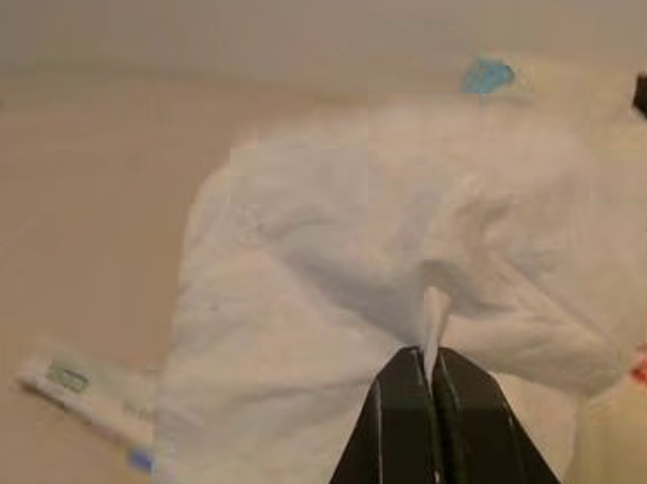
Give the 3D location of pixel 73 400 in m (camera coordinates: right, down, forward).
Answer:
(-0.141, 0.090, 0.404)

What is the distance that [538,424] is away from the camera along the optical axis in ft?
0.43

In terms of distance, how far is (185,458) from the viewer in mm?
123

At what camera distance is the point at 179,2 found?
3.015 ft

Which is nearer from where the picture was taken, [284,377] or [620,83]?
[284,377]

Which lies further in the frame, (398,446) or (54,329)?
(54,329)

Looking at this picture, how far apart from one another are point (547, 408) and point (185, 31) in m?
0.88

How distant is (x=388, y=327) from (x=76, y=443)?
0.32 meters

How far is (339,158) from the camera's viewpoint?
14.9cm

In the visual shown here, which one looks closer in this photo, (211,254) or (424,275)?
(424,275)

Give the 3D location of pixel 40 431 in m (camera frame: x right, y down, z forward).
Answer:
(-0.156, 0.105, 0.396)

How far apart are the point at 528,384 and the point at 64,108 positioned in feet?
2.54

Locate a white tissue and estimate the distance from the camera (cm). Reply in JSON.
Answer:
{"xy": [386, 305], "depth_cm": 12.6}

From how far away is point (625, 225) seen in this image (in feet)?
0.49

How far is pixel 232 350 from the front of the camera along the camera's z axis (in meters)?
0.14

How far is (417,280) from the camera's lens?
0.405 feet

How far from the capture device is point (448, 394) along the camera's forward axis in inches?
3.58

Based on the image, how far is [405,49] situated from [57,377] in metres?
0.62
